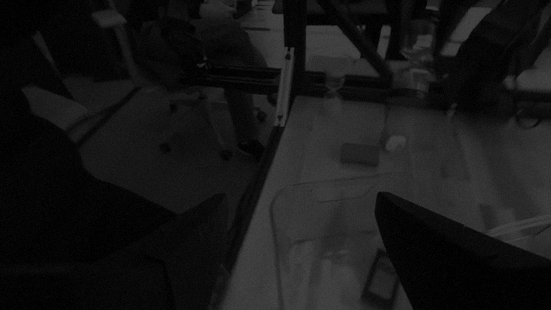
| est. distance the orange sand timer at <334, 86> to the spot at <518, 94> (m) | 0.37 |
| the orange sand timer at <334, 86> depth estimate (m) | 0.52 |
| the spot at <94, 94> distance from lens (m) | 2.25 |
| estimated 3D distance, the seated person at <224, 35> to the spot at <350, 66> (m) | 0.73 |
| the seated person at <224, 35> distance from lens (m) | 1.21 |
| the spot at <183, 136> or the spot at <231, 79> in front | spot at <231, 79> |
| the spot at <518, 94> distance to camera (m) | 0.54 |
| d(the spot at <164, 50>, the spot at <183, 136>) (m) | 0.64 |
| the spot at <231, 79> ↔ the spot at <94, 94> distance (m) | 2.14 |
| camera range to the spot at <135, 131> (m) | 1.88 |
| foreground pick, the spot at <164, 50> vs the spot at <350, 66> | spot at <350, 66> |
